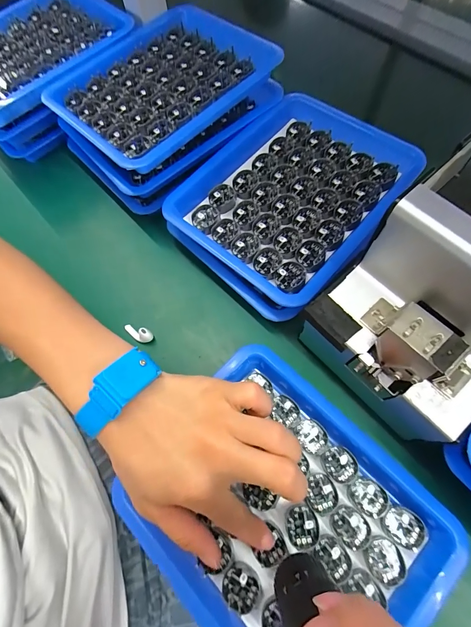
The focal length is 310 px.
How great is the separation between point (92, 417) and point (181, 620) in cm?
29.3

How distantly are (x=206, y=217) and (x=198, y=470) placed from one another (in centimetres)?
22.6

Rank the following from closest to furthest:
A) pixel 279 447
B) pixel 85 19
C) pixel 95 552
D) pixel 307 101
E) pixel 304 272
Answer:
pixel 279 447 → pixel 304 272 → pixel 95 552 → pixel 307 101 → pixel 85 19

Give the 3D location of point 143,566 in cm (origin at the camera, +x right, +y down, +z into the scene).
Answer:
(-10.5, 28.9, 36.1)

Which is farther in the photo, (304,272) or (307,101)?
(307,101)

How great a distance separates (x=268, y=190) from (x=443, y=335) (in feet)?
0.688

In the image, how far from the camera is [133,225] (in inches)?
14.88

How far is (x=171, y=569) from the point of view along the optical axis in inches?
8.93

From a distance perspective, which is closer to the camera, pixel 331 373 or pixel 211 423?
pixel 211 423

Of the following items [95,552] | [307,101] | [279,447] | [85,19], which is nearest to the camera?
[279,447]

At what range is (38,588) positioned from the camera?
11.03 inches

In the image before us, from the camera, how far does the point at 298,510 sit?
0.807 ft

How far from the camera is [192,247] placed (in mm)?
307

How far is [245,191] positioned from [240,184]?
0.037 feet

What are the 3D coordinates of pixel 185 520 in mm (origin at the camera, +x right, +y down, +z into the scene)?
(-34, 144, 218)

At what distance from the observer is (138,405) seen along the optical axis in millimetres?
215

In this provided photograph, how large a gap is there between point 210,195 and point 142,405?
21.8 centimetres

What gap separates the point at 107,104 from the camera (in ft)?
1.116

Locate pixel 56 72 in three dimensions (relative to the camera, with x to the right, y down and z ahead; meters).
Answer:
(-0.195, -0.264, 0.344)

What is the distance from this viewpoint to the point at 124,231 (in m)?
0.375

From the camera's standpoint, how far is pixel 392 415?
0.244m

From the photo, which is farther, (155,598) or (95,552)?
(155,598)

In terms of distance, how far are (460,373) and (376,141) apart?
0.240m
